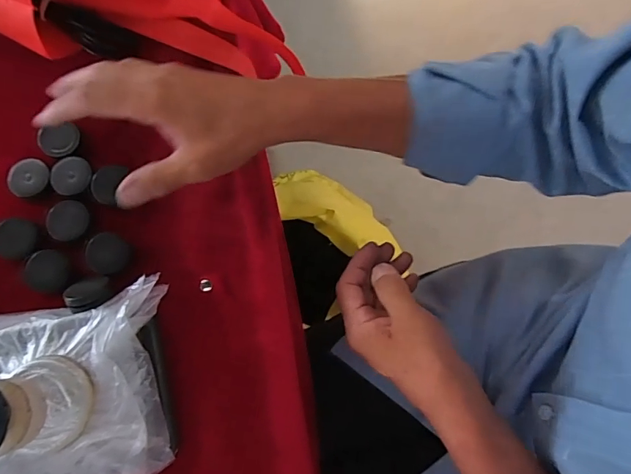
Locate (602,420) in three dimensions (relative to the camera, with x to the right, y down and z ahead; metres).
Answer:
(0.186, 0.119, 0.301)

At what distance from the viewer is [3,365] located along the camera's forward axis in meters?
0.278

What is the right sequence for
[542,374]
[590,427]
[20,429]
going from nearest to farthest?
[20,429], [590,427], [542,374]

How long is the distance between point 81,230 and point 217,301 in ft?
0.393

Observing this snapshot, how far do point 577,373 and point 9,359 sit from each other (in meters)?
0.400

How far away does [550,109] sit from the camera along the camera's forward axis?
1.064ft

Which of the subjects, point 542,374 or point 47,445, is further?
point 542,374

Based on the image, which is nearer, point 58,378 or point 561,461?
point 58,378

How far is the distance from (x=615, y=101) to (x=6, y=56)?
45.7 centimetres

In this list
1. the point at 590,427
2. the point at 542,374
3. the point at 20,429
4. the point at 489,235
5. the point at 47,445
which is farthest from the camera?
the point at 489,235

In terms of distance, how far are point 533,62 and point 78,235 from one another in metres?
0.364

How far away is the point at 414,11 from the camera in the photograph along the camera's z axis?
1.345 metres

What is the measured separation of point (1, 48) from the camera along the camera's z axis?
354mm

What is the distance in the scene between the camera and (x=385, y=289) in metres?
0.339

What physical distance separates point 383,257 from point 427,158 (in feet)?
0.298

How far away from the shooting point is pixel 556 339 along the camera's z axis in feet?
1.215

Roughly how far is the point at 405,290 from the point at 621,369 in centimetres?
14.4

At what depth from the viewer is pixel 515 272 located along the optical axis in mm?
472

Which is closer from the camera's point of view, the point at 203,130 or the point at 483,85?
the point at 203,130

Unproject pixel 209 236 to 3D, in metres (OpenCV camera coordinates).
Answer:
(-0.083, 0.000, 0.336)

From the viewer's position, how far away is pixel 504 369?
0.402m

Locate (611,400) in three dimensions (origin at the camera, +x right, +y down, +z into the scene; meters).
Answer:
(0.193, 0.108, 0.303)

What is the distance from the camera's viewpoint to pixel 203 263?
1.086ft
